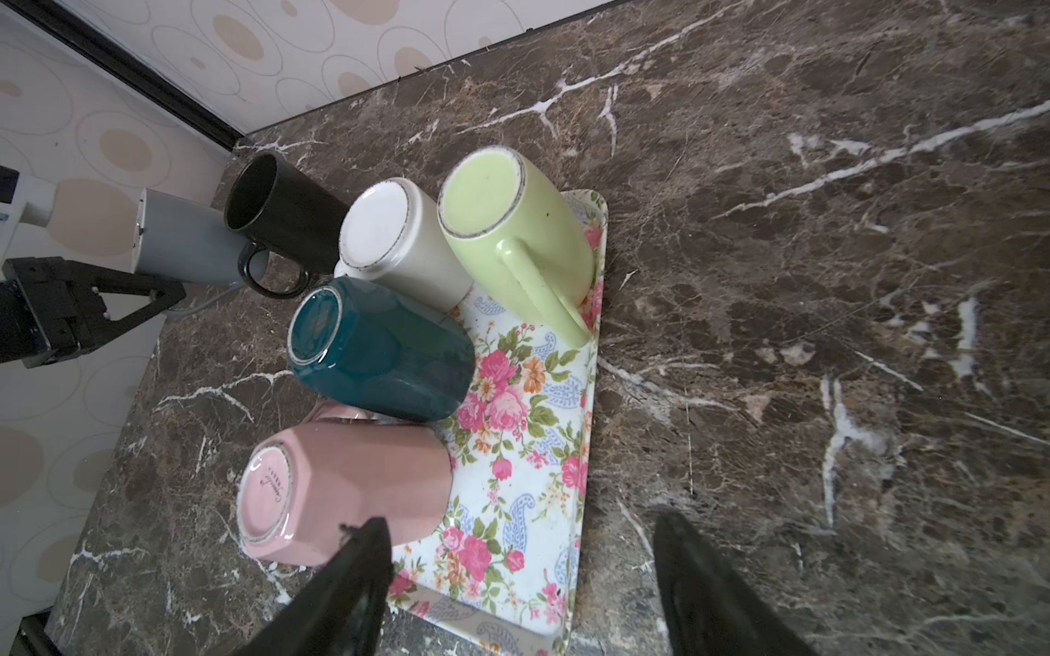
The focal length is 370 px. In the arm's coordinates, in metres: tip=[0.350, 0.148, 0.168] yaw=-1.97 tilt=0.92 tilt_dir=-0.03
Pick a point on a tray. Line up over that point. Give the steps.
Tray: pixel (568, 454)
Spot straight below the gripper: (630, 500)
Offset right in the image ≈ -0.037 m
Offset up in the image ≈ 0.027 m
Image right, in the arm's axes = (cos(yaw), sin(yaw)) = (cos(-1.97), sin(-1.97)) = (-0.389, -0.921)
Image up, in the arm's axes = (-sin(yaw), cos(yaw)) = (0.921, -0.389)
Move = offset right × image right + offset up × image up = -0.037 × (-0.389, -0.921) + 0.027 × (0.921, -0.389) = (0.039, 0.024) m
New position = tip + move = (0.350, 0.148) + (0.039, 0.024) = (0.389, 0.172) m
Distance to move = √(0.039² + 0.024²) = 0.046 m
Lined up to begin with (within 0.02 m)? 0.046 ≥ 0.02, so no
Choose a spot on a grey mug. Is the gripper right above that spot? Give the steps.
Grey mug: pixel (181, 245)
Spot straight below the gripper: (630, 500)
Offset right in the image ≈ -0.362 m
Offset up in the image ≈ 0.203 m
Image right, in the arm's axes = (cos(yaw), sin(yaw)) = (cos(-1.97), sin(-1.97)) = (-0.389, -0.921)
Image up, in the arm's axes = (-sin(yaw), cos(yaw)) = (0.921, -0.389)
Move = offset right × image right + offset up × image up = -0.362 × (-0.389, -0.921) + 0.203 × (0.921, -0.389) = (0.328, 0.254) m
New position = tip + move = (0.350, 0.148) + (0.328, 0.254) = (0.678, 0.402) m
Distance to move = √(0.328² + 0.254²) = 0.415 m
Lined up (within 0.02 m)? 0.415 ≥ 0.02, so no
